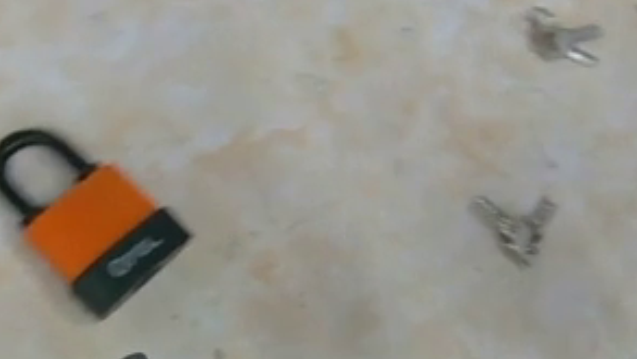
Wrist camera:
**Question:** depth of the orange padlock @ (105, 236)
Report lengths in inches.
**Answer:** 12.0 inches.

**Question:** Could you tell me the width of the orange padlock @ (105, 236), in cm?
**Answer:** 4.1 centimeters.

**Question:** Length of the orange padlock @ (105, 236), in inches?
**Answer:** 2.9 inches.

